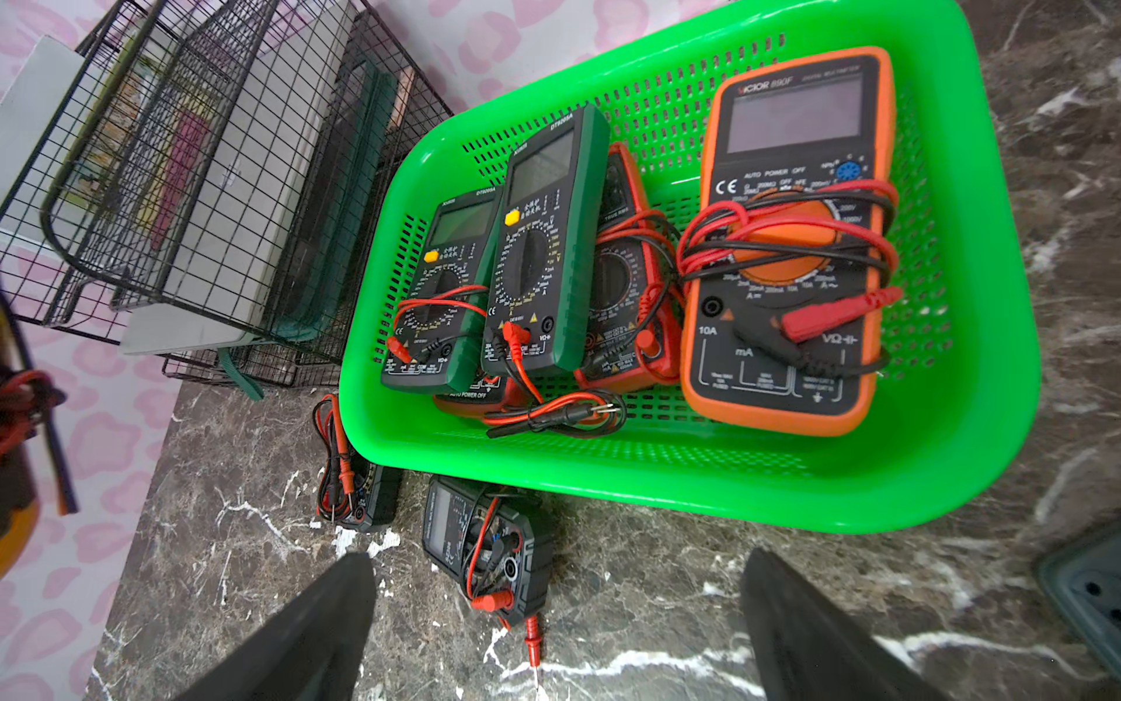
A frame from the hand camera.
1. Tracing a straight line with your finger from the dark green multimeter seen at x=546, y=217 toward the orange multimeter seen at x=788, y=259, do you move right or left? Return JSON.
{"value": "right"}
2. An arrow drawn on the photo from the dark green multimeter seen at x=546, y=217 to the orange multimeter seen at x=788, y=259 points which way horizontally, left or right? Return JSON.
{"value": "right"}
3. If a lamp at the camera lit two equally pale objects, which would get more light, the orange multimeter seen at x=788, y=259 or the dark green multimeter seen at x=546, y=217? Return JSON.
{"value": "the orange multimeter"}
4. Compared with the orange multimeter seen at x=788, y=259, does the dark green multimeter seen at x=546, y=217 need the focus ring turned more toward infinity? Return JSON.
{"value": "yes"}
